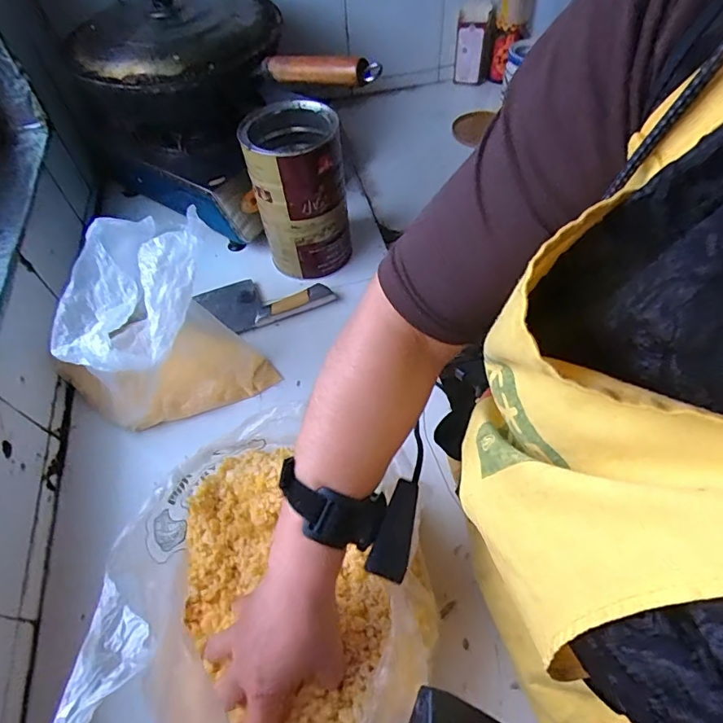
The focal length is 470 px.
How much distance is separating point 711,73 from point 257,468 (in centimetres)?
42.0

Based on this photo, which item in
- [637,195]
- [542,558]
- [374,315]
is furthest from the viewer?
[374,315]

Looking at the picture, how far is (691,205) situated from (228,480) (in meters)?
0.437

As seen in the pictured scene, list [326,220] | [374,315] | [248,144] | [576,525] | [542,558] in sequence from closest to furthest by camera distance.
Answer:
[576,525]
[542,558]
[374,315]
[248,144]
[326,220]

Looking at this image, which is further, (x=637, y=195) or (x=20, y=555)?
(x=20, y=555)

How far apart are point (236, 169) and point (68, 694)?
30.02 inches

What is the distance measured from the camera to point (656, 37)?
167 millimetres

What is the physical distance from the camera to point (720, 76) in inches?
6.04

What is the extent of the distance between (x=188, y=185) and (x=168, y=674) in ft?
2.019

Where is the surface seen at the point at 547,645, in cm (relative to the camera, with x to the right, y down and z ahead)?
(9.1, 13.9, 23.2)

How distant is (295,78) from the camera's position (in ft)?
2.034

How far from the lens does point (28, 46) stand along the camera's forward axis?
25.73 inches

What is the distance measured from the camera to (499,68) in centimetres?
101.3

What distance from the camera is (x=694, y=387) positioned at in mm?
168

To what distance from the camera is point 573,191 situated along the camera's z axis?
204mm

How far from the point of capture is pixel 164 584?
36.7 cm

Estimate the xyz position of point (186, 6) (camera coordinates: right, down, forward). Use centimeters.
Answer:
(-24.4, -49.3, 65.8)

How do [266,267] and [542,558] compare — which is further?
[266,267]

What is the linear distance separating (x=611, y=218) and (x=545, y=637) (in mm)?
198

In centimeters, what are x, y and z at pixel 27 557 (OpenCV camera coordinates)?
(-33.1, 19.4, 46.9)

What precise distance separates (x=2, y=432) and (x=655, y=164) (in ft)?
1.930

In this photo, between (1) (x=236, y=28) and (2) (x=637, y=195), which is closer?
(2) (x=637, y=195)

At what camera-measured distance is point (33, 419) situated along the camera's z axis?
0.542m
